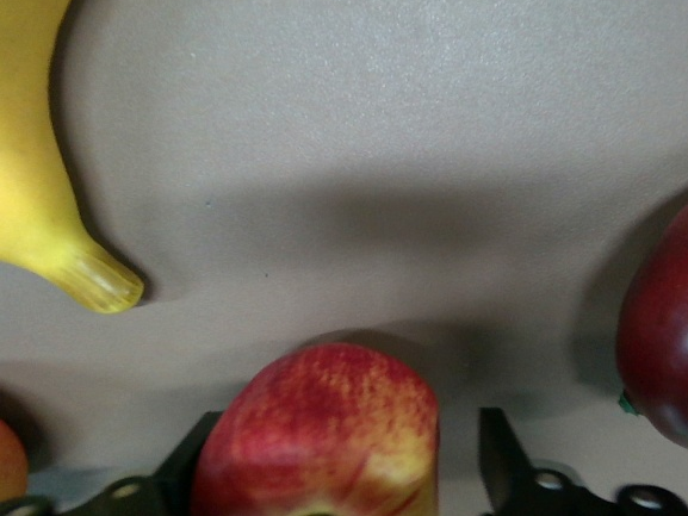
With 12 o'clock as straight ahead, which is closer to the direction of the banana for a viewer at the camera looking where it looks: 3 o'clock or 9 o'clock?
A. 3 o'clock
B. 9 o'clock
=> B
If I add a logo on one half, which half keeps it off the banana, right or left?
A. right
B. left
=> A
